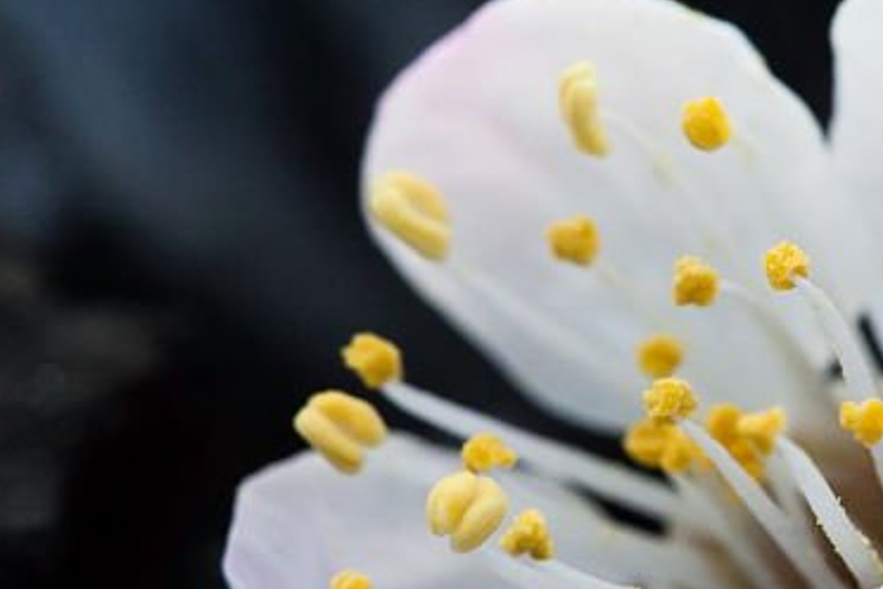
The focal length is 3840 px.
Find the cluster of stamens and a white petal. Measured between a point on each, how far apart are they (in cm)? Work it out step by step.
Cluster of stamens: at (734, 442), depth ≈ 8.7 cm
White petal: at (627, 193), depth ≈ 9.2 cm
Difference across the image ≈ 0.6 cm
Depth difference = 9.2 - 8.7 = 0.5 cm
Total distance = √(difference across the image² + depth difference²) = √(0.6² + 0.5²) = 0.8 cm
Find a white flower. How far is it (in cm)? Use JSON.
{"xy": [722, 388], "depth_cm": 9.2}
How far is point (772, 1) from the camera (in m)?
0.11
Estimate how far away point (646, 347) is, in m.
0.09
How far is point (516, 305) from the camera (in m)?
0.09
